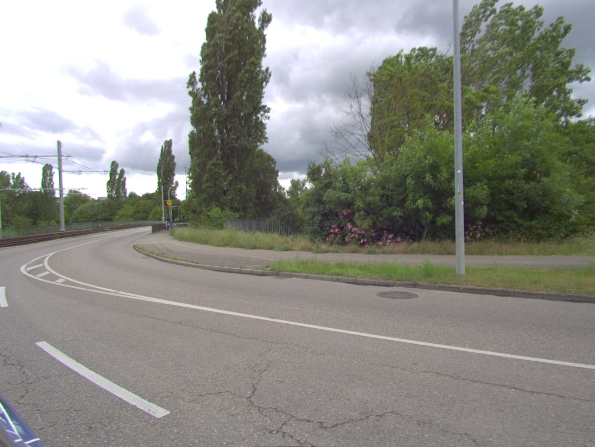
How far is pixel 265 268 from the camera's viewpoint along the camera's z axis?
11.4 m

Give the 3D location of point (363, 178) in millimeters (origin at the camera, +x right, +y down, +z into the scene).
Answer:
(3040, -2028, 17063)

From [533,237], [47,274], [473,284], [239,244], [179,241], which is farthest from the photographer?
[179,241]

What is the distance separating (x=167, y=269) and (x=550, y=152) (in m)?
14.9

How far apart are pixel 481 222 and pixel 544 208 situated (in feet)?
7.57

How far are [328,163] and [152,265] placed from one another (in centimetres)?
907

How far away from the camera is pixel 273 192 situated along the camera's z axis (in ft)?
127

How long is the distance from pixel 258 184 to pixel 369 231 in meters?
22.5

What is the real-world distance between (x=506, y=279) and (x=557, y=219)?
8.86 metres

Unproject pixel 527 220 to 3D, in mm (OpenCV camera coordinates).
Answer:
(9145, -107, 14770)

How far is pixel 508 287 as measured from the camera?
25.8 feet

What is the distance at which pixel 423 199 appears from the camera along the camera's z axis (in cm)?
1433

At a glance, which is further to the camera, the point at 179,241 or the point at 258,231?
the point at 179,241

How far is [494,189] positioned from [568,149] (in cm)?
301

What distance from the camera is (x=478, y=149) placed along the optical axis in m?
14.2

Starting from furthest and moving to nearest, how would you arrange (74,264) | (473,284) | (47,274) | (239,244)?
(239,244) > (74,264) > (47,274) > (473,284)

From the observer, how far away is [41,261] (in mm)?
15314

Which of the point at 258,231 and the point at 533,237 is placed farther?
the point at 258,231

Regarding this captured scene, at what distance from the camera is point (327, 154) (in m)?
18.6

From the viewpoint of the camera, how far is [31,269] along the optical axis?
12.9 metres

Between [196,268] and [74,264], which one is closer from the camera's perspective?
[196,268]

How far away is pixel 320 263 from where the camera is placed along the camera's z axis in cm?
1189

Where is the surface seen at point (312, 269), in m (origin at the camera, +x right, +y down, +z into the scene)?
(0.45, 1.30, 10.89)
